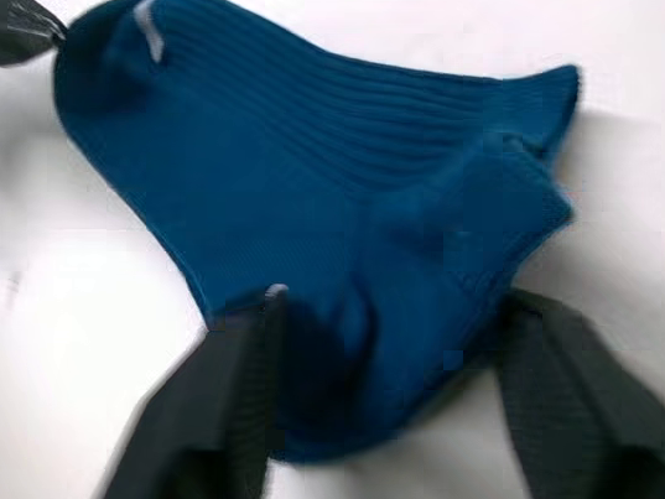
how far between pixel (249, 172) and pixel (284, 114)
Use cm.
2.0 cm

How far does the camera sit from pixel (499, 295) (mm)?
79 mm

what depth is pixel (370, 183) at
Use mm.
116 mm

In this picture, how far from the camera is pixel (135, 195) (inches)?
5.8 in

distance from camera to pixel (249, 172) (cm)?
13.4 cm

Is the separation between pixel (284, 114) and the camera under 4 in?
no

